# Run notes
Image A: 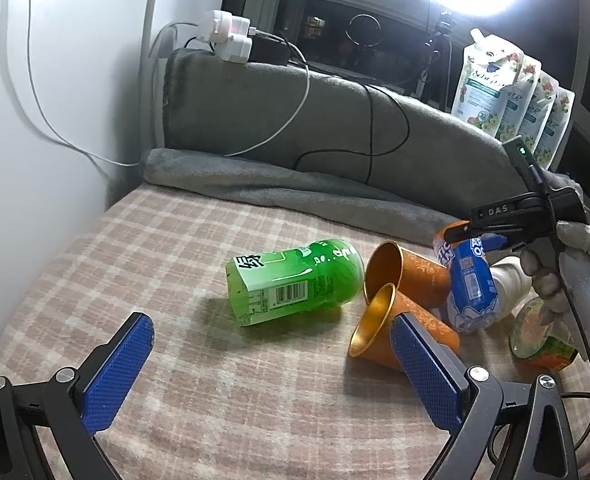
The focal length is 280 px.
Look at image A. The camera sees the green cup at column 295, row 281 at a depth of 22.7 centimeters.
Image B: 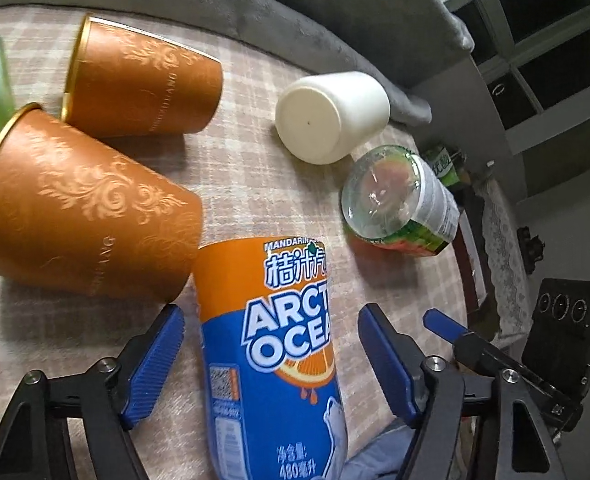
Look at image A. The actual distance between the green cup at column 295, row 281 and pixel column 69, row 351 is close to 20.3 centimeters.
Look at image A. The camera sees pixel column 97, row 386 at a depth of 5.9 centimeters.
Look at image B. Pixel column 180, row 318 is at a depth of 10.8 centimeters.
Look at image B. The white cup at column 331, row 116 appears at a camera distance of 18.3 centimeters.
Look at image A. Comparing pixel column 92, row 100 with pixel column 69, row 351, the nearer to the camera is pixel column 69, row 351.
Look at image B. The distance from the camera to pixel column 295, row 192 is 21.9 centimeters.
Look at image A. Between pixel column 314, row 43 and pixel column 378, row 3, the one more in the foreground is pixel column 378, row 3.
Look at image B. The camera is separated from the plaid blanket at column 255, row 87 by 22.9 centimeters.
